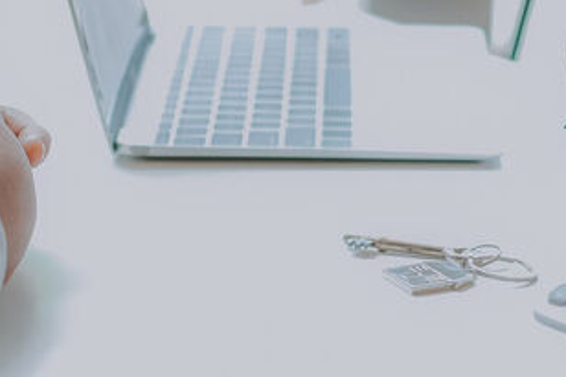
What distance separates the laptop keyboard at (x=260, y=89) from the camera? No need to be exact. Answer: Somewhere near 44 in.
